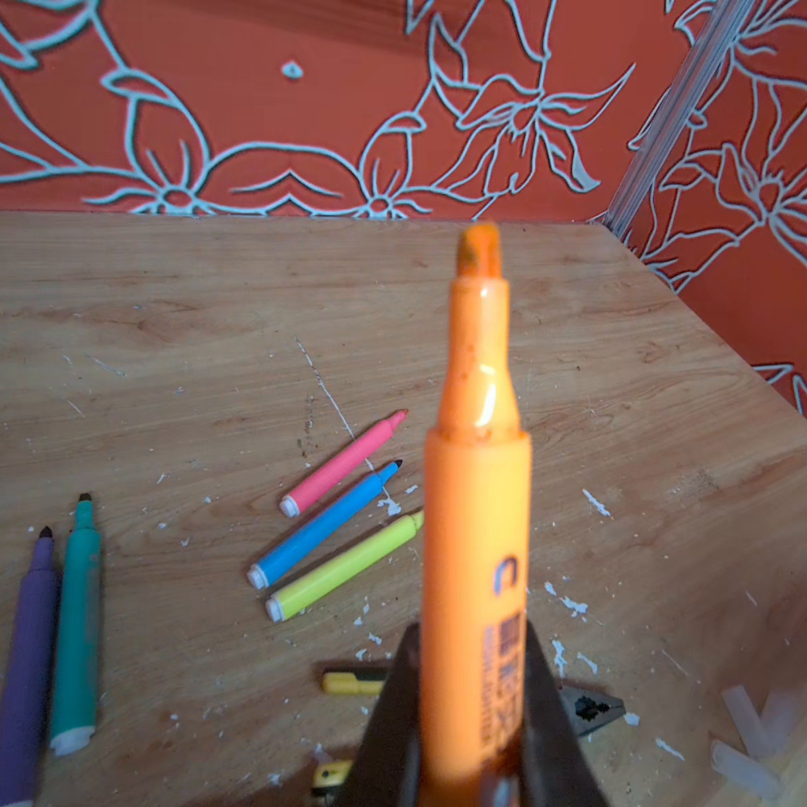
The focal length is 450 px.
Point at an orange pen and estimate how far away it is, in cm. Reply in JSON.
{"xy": [477, 444], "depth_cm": 5.6}
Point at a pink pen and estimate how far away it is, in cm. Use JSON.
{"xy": [342, 463], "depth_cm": 32.4}
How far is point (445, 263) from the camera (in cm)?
56.1
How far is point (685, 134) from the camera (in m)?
0.726
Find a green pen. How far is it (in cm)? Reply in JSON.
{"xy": [73, 715], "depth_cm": 20.0}
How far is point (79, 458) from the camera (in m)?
0.286
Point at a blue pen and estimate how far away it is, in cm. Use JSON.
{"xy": [270, 569], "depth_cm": 26.5}
